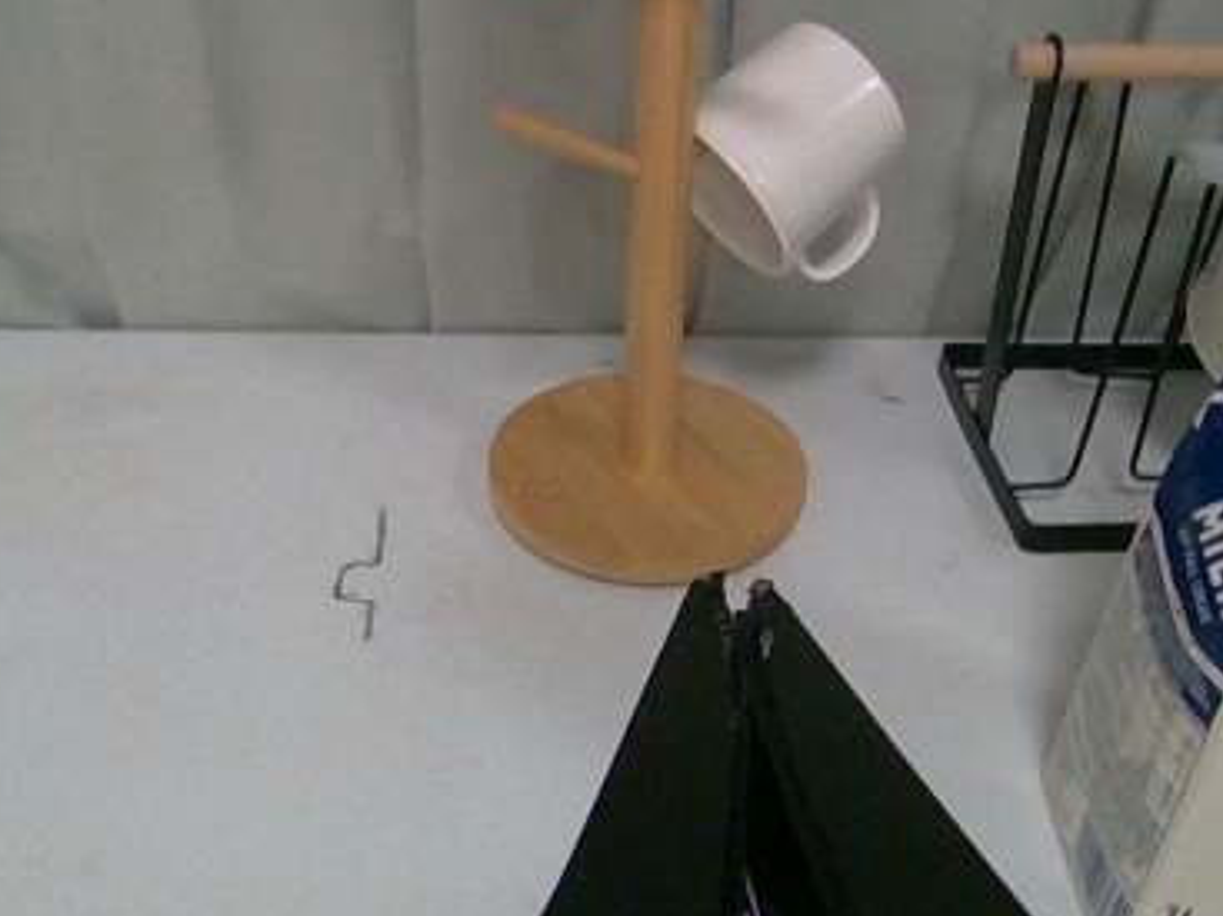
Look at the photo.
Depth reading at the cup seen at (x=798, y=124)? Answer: 46.1 cm
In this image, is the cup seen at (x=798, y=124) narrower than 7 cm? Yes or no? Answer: No
